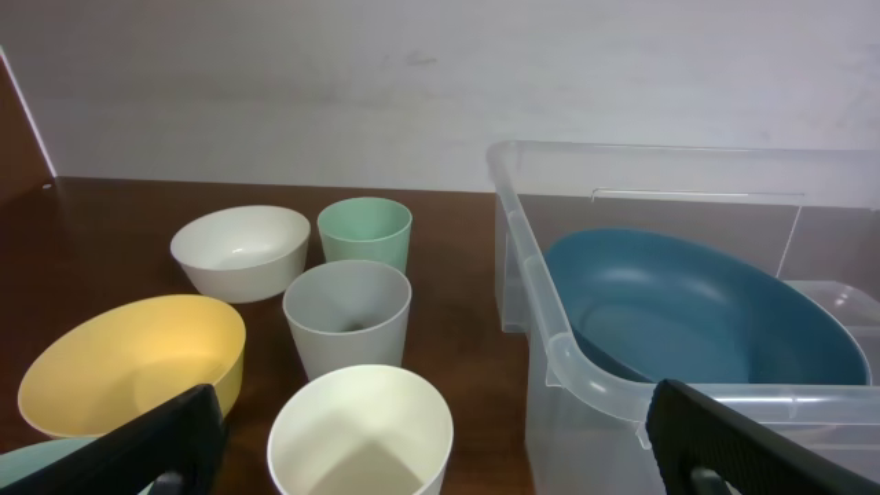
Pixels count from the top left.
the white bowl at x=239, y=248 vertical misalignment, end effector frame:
down by 13 centimeters
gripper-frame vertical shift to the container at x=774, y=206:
down by 7 centimeters
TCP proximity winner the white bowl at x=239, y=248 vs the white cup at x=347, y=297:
the white cup
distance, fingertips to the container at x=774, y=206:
43 centimeters
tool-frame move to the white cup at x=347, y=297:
left by 7 centimeters / down by 10 centimeters / forward by 19 centimeters
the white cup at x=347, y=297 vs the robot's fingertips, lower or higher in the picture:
higher
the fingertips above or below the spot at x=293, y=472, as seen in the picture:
above
